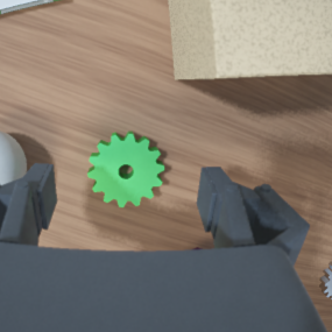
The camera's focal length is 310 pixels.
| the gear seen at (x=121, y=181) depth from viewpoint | 18.0 centimetres. |
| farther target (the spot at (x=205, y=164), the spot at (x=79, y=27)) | The spot at (x=205, y=164). |
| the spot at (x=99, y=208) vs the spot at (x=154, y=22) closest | The spot at (x=154, y=22). |
